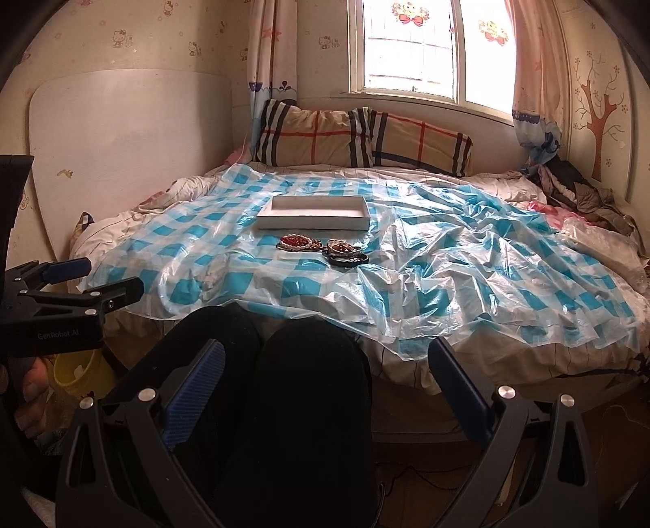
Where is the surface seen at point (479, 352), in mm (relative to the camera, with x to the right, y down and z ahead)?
(212, 110, 286)

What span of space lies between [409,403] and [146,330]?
50.5cm

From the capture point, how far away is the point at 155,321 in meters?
0.363

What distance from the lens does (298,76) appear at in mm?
1163

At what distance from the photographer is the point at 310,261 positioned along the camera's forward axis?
19.54 inches

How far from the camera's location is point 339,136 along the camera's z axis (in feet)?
3.798

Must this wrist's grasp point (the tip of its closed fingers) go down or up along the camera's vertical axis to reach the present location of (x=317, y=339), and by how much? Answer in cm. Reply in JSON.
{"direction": "down", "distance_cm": 4.2}

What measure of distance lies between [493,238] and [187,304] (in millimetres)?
704

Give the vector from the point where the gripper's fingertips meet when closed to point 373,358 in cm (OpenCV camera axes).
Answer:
(6.1, 7.8, 18.8)

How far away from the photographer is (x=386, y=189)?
0.969 metres

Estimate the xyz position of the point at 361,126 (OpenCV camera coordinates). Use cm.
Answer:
(18.6, -78.1, 116.3)

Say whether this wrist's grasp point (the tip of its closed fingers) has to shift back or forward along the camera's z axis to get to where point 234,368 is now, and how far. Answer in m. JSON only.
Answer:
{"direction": "forward", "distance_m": 0.126}

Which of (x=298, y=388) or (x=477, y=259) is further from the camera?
(x=477, y=259)

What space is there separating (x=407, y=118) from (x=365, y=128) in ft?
0.842

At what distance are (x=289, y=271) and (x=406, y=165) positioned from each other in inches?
41.20

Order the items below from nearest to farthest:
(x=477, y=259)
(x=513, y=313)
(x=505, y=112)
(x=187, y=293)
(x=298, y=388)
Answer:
1. (x=298, y=388)
2. (x=513, y=313)
3. (x=187, y=293)
4. (x=477, y=259)
5. (x=505, y=112)

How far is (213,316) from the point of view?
0.307 meters

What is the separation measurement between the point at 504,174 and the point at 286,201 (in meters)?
1.258

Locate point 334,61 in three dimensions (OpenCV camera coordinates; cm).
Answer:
(5.0, -124.7, 109.0)

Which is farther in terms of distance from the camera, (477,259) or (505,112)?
(505,112)

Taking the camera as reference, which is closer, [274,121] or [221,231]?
[221,231]

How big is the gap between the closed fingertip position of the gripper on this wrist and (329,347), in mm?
155

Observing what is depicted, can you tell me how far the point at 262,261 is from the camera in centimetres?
48.0

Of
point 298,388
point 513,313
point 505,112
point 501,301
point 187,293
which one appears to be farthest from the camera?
point 505,112

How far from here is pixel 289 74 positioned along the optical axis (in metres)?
1.108

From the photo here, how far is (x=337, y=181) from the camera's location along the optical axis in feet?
3.456

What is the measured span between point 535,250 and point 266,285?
0.659 meters
